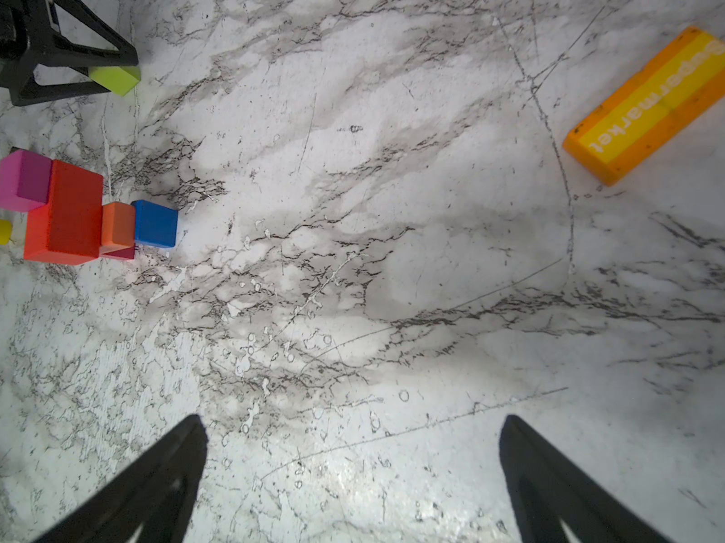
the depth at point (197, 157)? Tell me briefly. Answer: The scene depth at point (197, 157) is 9.8 inches.
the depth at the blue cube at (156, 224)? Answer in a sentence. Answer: The scene depth at the blue cube at (156, 224) is 9.2 inches.
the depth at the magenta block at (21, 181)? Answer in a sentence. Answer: The scene depth at the magenta block at (21, 181) is 7.0 inches.
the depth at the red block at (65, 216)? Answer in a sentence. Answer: The scene depth at the red block at (65, 216) is 7.7 inches.
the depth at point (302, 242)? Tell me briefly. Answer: The scene depth at point (302, 242) is 7.9 inches.
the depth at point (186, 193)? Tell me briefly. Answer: The scene depth at point (186, 193) is 9.8 inches.
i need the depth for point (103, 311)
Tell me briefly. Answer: The depth of point (103, 311) is 10.8 inches.
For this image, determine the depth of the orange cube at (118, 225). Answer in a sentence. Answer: The distance from the camera to the orange cube at (118, 225) is 8.4 inches.
